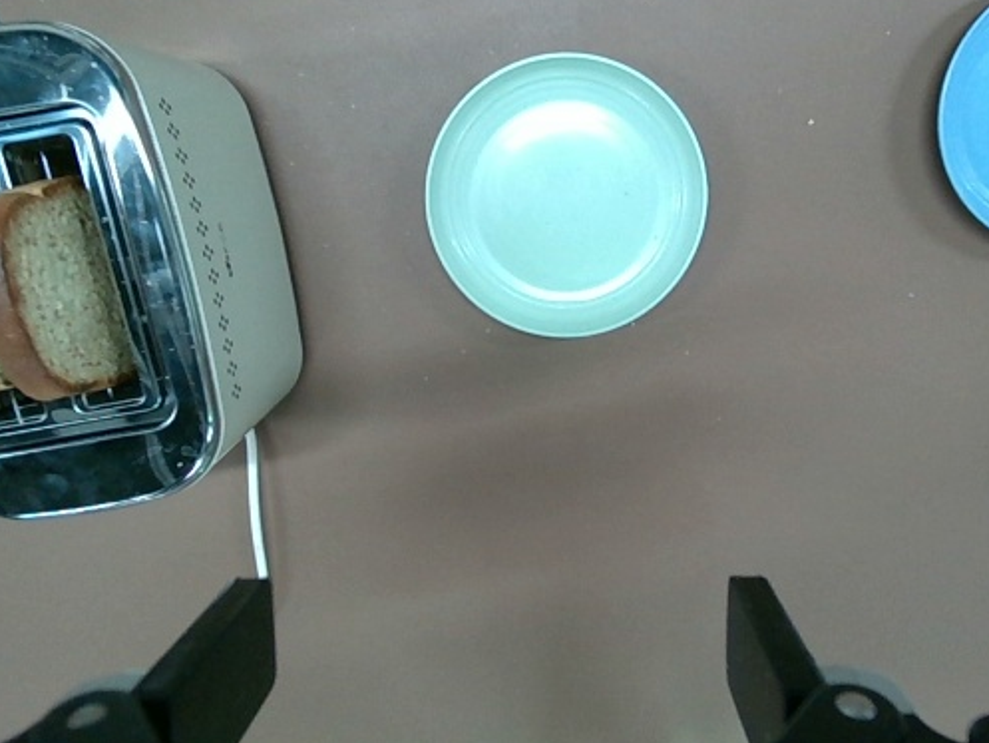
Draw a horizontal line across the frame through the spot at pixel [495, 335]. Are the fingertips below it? Yes
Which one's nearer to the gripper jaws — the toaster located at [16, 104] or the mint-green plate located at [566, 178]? The toaster
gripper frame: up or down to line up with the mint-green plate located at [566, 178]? Up
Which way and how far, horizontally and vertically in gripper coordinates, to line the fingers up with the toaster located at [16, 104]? Left 245 mm / up 138 mm
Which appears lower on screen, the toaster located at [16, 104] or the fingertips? The fingertips
